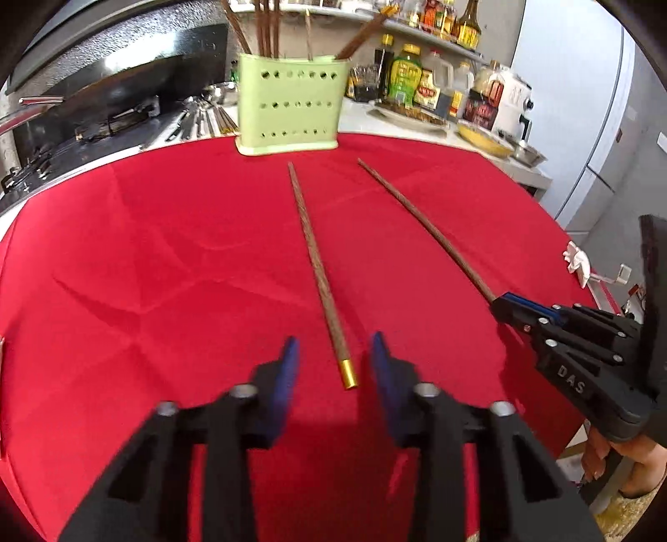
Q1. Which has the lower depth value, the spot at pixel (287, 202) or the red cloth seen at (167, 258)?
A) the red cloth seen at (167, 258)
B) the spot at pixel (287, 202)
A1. A)

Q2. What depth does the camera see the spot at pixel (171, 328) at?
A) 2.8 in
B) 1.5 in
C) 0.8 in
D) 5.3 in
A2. D)

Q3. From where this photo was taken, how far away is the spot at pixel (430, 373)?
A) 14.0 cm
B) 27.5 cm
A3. A)

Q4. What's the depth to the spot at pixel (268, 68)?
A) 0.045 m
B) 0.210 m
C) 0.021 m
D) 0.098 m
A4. B)

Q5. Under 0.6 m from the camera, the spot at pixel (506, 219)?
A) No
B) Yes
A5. B)

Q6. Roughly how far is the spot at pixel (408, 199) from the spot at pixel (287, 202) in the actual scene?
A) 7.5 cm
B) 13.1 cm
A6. B)

